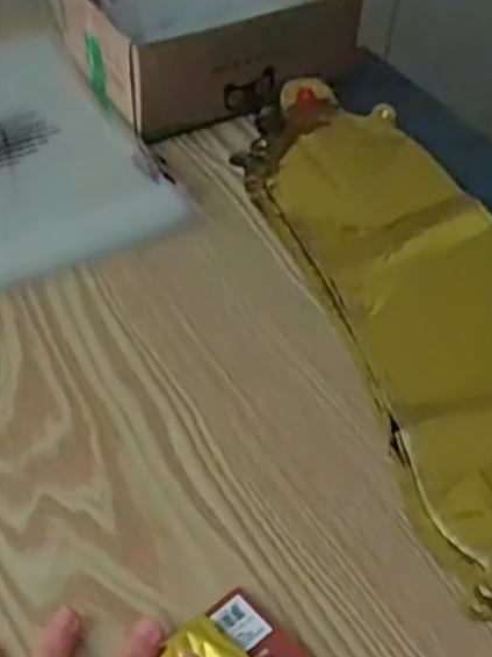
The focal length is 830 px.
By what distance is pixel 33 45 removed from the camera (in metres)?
0.64

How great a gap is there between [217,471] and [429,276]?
19.2cm

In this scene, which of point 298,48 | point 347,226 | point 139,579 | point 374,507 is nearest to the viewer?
point 139,579

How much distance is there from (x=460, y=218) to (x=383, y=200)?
49mm

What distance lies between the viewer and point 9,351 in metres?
0.46

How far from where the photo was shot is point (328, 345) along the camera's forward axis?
479 millimetres

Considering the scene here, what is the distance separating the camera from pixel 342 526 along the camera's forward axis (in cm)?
39.7

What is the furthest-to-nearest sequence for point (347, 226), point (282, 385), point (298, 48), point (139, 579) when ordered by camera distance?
point (298, 48), point (347, 226), point (282, 385), point (139, 579)

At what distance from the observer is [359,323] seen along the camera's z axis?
49.1cm

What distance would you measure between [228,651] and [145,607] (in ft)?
0.14

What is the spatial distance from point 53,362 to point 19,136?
0.700 ft

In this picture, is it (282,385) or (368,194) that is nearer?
(282,385)

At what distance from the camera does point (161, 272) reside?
513mm

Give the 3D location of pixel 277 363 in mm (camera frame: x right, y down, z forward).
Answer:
(18, 20, 468)

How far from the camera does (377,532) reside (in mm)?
396

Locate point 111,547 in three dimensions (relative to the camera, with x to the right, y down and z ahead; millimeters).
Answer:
(-62, 102, 377)

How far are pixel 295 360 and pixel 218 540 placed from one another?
0.12 meters

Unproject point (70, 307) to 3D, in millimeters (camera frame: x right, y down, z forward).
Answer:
(-103, -13, 486)

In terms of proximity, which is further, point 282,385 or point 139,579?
point 282,385

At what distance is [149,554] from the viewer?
37.7 centimetres

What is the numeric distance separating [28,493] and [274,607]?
13.1 cm

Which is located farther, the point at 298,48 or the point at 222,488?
the point at 298,48

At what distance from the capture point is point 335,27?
0.64 metres
